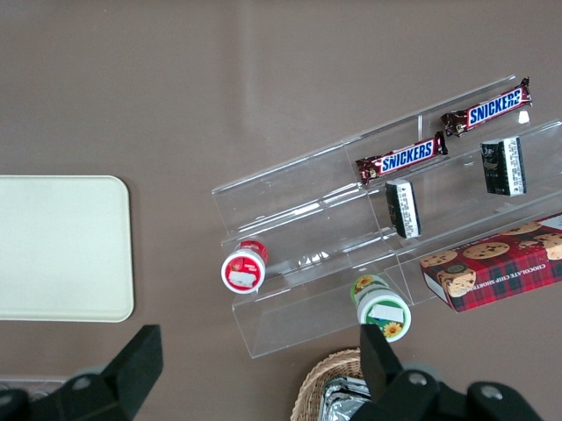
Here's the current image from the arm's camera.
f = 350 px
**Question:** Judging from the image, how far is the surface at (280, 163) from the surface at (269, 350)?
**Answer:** 28 centimeters.

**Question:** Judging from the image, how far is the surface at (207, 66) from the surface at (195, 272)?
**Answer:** 34 centimeters.

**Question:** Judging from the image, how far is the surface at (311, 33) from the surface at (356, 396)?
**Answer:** 57 centimeters.

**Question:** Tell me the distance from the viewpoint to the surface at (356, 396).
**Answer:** 54 centimeters.

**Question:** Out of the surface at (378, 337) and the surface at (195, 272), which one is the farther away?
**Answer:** The surface at (195, 272).

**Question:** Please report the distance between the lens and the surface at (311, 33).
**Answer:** 55 centimeters.

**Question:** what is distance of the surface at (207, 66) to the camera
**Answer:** 56 centimeters.

